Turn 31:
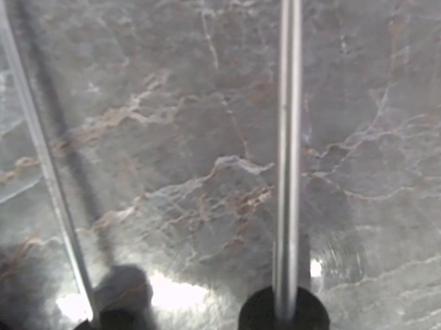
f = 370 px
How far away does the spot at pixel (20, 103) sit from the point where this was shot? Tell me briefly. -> Looks like 3.8 inches.
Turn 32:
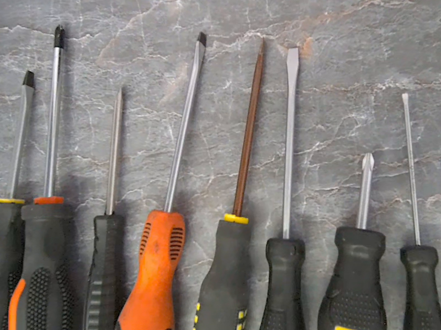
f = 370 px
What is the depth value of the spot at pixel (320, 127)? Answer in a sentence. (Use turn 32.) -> The camera is 8.1 inches from the spot at pixel (320, 127).
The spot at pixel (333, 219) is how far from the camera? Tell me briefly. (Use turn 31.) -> 4.0 inches, roughly.
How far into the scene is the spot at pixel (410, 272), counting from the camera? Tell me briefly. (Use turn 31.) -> About 4.2 inches.
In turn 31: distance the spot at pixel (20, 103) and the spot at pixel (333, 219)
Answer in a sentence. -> My estimate is 3.3 inches.
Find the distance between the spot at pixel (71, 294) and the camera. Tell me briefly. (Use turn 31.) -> 4.4 inches, roughly.
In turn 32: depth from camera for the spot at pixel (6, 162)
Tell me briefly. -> 10.0 inches.
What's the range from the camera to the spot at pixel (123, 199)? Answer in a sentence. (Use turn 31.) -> The camera is 4.0 inches from the spot at pixel (123, 199).
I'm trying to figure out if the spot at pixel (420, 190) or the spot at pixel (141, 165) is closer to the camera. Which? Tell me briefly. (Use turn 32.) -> The spot at pixel (420, 190), I think.
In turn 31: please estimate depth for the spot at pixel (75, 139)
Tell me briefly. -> Roughly 3.9 inches.
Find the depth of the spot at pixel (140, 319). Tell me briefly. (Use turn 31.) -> Maybe 4.5 inches.
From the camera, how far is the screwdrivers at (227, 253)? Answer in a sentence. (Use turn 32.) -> It's about 7.6 inches away.
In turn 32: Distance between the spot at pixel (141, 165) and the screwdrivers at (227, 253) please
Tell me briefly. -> Approximately 2.9 inches.
